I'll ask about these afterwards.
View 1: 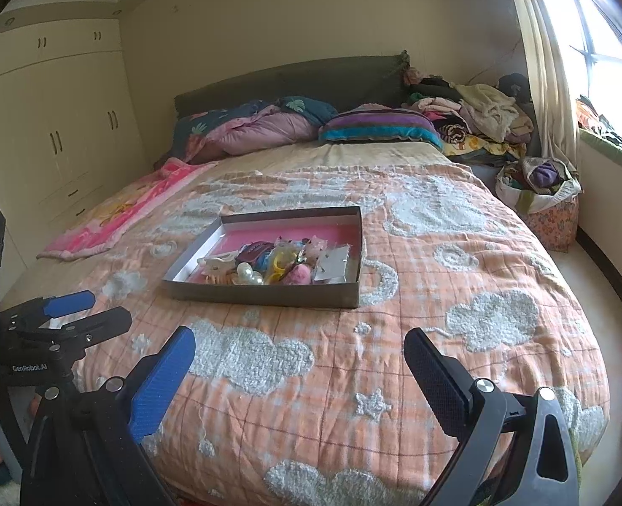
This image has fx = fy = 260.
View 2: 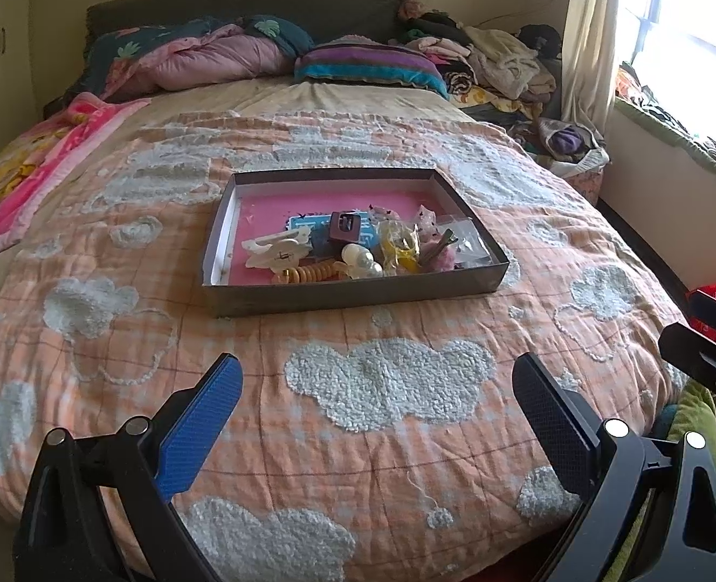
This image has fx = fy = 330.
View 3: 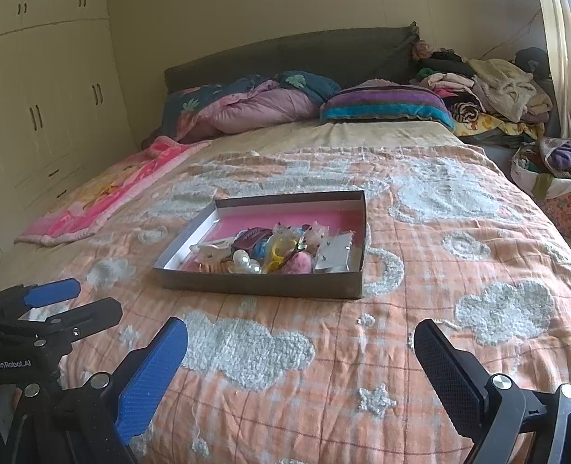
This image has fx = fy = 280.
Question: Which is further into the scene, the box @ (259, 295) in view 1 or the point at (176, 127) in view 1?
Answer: point at (176, 127) in view 1

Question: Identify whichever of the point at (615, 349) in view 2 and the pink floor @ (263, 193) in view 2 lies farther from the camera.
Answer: pink floor @ (263, 193) in view 2

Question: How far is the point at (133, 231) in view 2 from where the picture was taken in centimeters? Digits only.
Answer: 36.2

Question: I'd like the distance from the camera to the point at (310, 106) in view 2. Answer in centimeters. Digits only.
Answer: 82.0

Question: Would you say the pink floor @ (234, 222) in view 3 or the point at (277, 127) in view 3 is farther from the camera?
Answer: point at (277, 127) in view 3

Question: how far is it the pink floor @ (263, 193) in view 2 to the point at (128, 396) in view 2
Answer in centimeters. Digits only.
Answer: 32.1

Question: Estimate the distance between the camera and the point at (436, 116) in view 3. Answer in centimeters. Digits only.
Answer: 108.3

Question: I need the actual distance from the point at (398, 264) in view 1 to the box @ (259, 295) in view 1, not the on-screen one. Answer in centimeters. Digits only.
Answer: 20.4

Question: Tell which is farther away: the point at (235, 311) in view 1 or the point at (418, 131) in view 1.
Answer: point at (418, 131) in view 1

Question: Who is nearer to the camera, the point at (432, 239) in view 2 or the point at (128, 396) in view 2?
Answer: point at (128, 396) in view 2

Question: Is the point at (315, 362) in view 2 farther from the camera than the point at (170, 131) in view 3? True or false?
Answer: false

